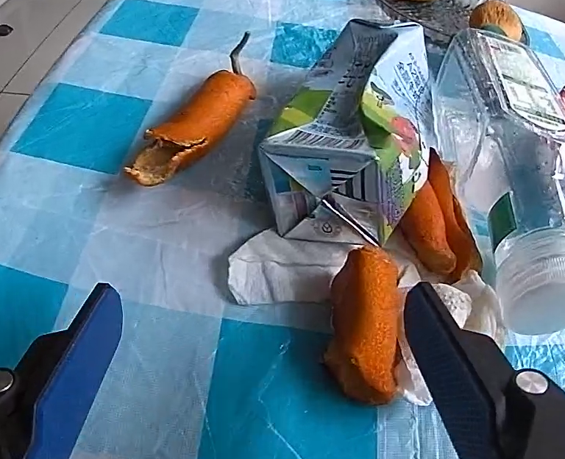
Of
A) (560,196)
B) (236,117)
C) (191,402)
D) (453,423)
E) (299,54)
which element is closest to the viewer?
(453,423)

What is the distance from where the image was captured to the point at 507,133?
16.5cm

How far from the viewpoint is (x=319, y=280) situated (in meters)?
0.17

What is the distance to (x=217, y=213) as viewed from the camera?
0.18m

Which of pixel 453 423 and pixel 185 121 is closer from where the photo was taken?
pixel 453 423

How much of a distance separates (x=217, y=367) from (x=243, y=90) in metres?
0.13

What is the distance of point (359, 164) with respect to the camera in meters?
0.14

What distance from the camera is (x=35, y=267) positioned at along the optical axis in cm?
14.7

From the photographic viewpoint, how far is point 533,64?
0.652 ft

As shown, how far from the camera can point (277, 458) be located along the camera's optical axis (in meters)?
0.12

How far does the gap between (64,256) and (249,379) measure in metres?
0.08

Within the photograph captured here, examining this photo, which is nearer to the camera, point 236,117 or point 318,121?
point 318,121

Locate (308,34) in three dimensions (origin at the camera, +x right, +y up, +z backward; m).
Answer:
(0.018, 0.129, -0.283)

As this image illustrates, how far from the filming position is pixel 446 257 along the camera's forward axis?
0.16 meters

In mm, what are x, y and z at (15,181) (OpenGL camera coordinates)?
(-113, 18, -168)

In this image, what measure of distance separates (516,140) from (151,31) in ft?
0.72

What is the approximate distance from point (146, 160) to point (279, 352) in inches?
3.65

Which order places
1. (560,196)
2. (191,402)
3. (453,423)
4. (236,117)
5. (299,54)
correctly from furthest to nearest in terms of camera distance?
(299,54) > (236,117) > (560,196) > (191,402) > (453,423)

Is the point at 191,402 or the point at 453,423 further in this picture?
the point at 191,402

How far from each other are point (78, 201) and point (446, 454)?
0.540 feet

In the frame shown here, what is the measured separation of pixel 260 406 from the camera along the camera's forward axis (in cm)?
13.4

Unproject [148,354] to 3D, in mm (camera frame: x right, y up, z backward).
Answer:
(-42, -41, -138)
